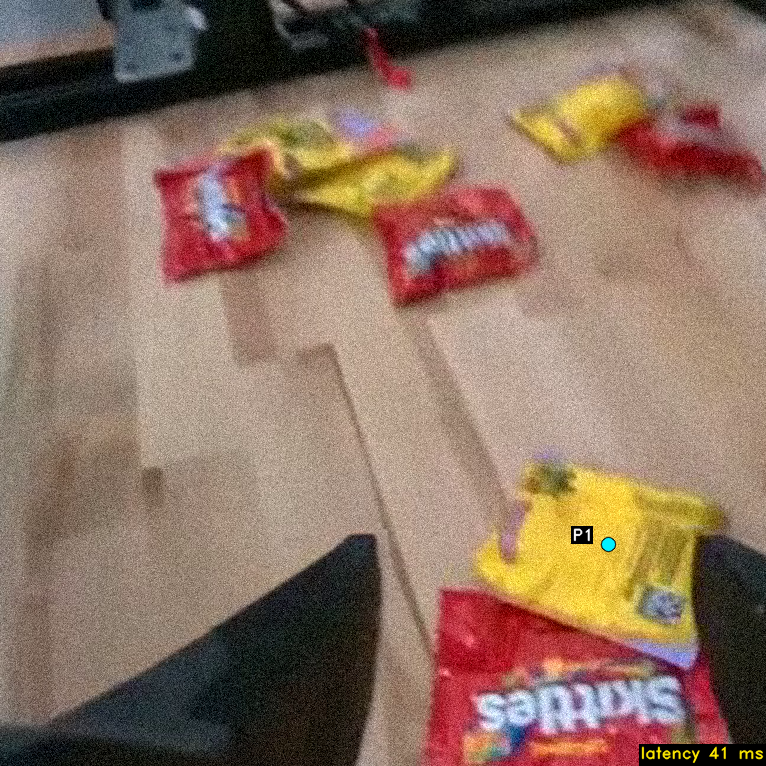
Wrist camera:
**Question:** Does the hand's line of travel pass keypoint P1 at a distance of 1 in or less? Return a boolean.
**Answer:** false

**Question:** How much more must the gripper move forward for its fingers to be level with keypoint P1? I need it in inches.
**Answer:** 4.6 in

